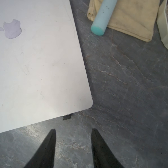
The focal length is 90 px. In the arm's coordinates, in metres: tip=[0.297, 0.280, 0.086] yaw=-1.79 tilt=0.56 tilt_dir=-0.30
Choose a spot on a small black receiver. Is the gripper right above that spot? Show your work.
Small black receiver: at (67, 117)
Where the gripper would land: (71, 116)
Gap right in the picture: about -0.006 m
Gap up in the picture: about -0.001 m
Picture right, in the arm's axes = (cos(yaw), sin(yaw)) = (cos(-1.79), sin(-1.79)) = (-0.217, -0.976)
Picture up, in the arm's axes = (-sin(yaw), cos(yaw)) = (0.976, -0.217)
Move = gap right * picture right + gap up * picture up = -0.006 * (-0.217, -0.976) + (-0.001) * (0.976, -0.217) = (0.000, 0.006) m
New position = tip + move = (0.297, 0.280) + (0.000, 0.006) = (0.297, 0.286) m
Distance to move = sqrt(0.000^2 + 0.006^2) = 0.006 m
Lined up (within 0.02 m)? 0.006 < 0.02, so yes
